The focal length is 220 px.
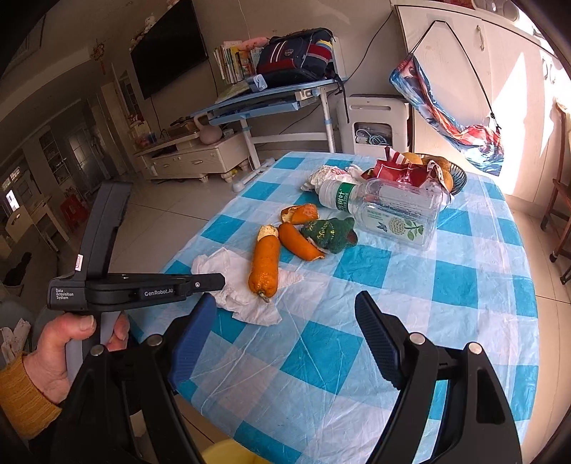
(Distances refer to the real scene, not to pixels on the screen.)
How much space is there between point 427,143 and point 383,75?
455 mm

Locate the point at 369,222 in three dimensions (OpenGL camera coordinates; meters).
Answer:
(0.100, 0.020, -0.250)

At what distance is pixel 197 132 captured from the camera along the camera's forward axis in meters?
1.348

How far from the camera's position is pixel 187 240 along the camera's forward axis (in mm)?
1126

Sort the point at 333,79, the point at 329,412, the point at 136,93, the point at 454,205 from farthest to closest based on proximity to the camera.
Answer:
the point at 136,93 > the point at 333,79 > the point at 454,205 > the point at 329,412

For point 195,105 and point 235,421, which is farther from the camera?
point 195,105

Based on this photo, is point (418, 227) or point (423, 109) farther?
point (423, 109)

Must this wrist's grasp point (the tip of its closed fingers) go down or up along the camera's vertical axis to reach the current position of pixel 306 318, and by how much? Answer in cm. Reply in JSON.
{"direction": "down", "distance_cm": 3.9}

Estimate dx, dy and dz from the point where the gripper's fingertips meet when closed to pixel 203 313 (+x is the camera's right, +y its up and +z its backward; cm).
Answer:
(-3.9, 0.2, 3.7)

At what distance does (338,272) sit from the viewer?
23.1cm

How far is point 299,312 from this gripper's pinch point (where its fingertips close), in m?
0.085

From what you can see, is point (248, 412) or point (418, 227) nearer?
point (248, 412)

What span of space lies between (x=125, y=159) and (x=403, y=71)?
14.639 ft

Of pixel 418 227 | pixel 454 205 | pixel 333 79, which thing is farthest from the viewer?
pixel 333 79

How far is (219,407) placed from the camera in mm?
142

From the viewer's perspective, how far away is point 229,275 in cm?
23.5

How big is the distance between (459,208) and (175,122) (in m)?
2.156

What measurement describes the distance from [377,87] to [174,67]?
67.01 inches

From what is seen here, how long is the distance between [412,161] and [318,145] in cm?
116.4

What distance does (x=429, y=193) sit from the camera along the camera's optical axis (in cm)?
21.2

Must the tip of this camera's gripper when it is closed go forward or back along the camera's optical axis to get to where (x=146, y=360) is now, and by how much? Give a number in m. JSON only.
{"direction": "back", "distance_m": 0.072}

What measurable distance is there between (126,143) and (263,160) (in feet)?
10.273

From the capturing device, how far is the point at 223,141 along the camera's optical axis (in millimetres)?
1338

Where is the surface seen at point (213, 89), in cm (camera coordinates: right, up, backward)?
(-58.3, 121.6, -140.9)

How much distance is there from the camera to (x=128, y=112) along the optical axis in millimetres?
2126

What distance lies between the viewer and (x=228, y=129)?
4.689 ft

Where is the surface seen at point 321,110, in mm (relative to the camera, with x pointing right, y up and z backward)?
(212, 777, -1151)
